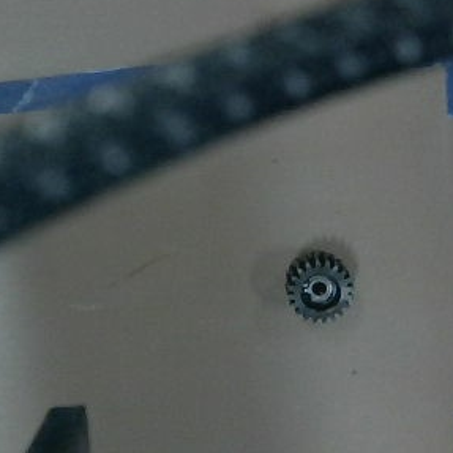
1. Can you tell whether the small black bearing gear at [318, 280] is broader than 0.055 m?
no
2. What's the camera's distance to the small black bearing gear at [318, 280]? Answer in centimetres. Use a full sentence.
In this image, the depth of the small black bearing gear at [318, 280] is roughly 24.2 cm.
